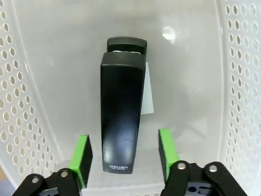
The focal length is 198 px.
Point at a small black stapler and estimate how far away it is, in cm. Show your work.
Position in the image: (121, 112)
Edge pixels: (101, 104), (142, 106)
Span in pixels = √((142 - 101)² + (106 - 104)²) = 41 px
Actual span ≈ 2.8 cm
Distance from the camera = focal length × actual span / span in pixels = 198 × 2.8 / 41 = 13.5 cm
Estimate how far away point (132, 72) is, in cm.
12.4
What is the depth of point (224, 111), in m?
0.17
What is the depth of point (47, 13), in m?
0.16
